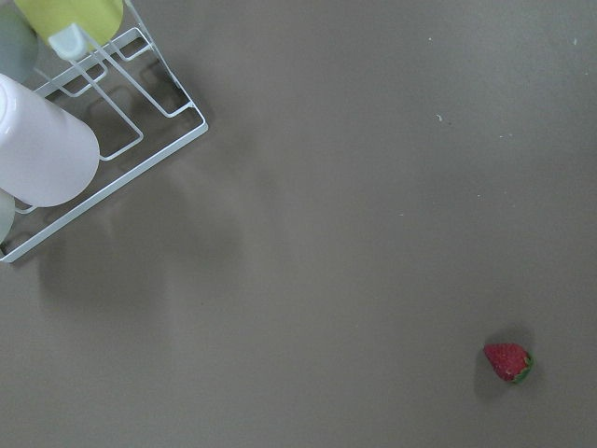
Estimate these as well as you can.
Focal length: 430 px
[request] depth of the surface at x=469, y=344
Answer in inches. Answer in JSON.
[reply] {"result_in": 14.8}
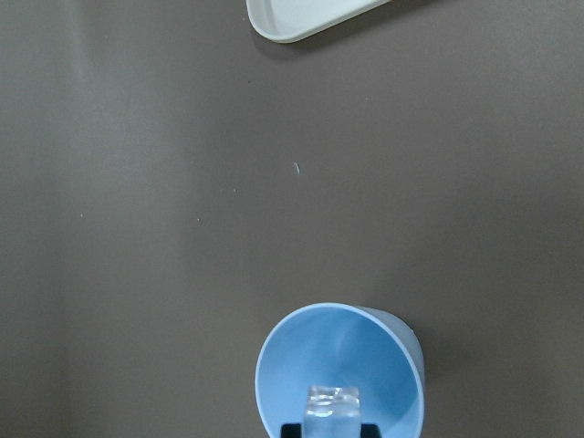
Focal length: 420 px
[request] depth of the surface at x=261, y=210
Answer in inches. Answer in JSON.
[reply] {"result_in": 11.9}
